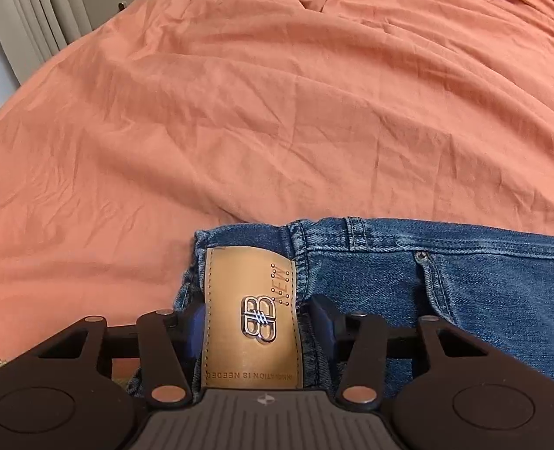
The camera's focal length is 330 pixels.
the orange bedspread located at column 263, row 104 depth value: 21.6 cm
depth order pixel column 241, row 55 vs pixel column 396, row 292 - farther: pixel column 241, row 55
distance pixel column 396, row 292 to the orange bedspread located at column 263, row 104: 14.9 cm
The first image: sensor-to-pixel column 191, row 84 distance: 22.5 cm
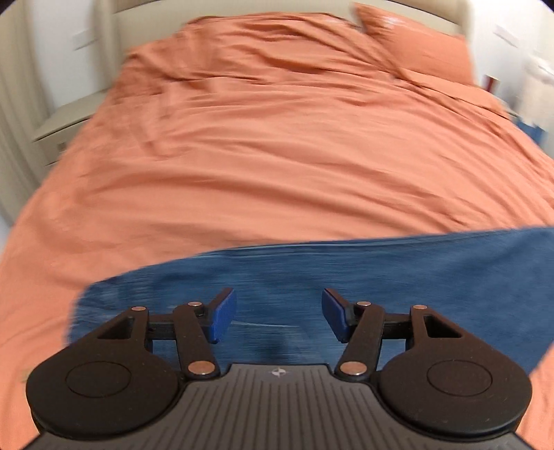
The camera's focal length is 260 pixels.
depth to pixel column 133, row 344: 6.5 cm
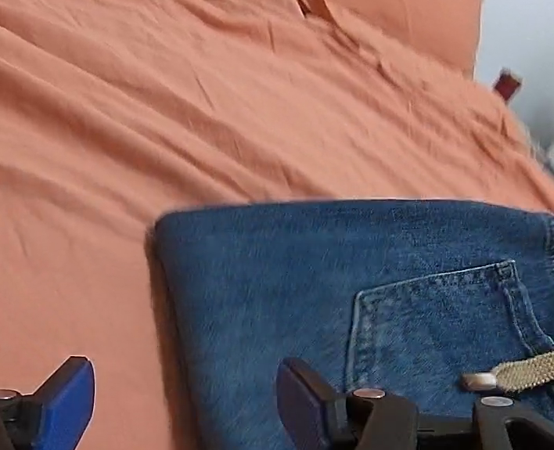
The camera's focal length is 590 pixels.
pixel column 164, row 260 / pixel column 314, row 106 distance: 36.7 cm
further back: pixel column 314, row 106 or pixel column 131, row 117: pixel column 314, row 106
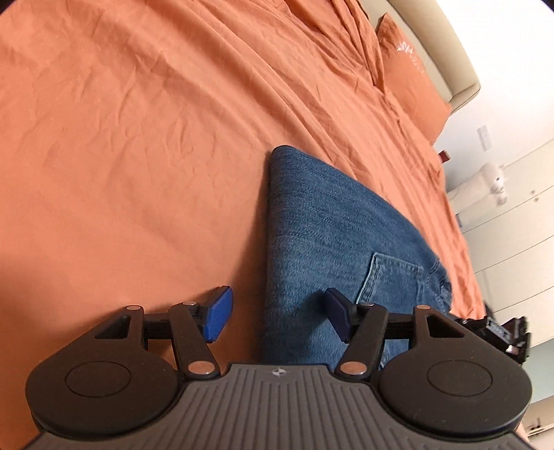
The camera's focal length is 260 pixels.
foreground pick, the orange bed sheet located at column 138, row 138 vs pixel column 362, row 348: pixel column 362, row 348
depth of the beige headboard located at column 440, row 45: 86.4 cm
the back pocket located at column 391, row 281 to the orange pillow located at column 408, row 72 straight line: 107.1 cm
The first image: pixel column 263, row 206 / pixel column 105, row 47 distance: 25.2 cm
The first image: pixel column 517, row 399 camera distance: 4.9 cm
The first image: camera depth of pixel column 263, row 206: 17.7 cm
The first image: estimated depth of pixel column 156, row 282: 15.6 cm
